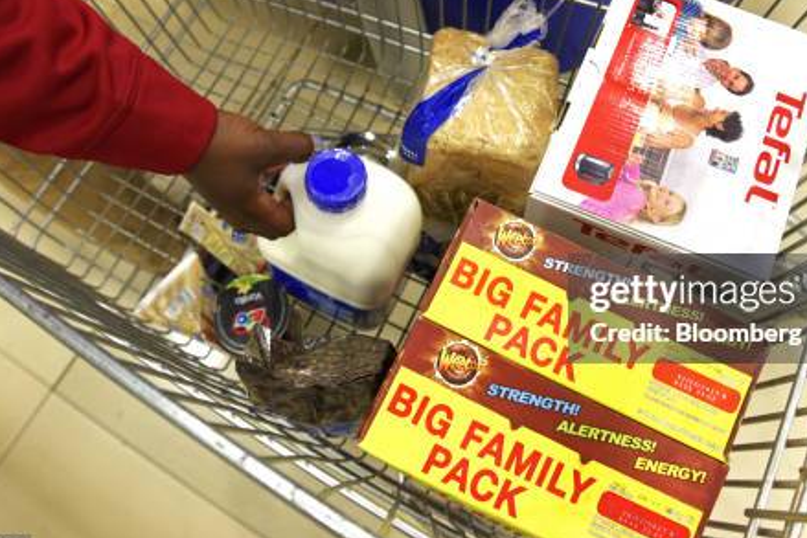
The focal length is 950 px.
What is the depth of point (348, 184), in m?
0.786
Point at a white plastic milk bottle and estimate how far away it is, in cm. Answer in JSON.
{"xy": [344, 235], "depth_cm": 83.7}
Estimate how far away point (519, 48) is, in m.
0.882
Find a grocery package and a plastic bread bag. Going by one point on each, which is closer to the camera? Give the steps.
Grocery package: at (587, 338), depth ≈ 68.6 cm
Plastic bread bag: at (482, 114), depth ≈ 83.7 cm
Comparison: 68.6 < 83.7
Closer: grocery package
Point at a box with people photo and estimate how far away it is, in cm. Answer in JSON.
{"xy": [681, 133], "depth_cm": 71.7}
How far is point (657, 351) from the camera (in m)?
0.684
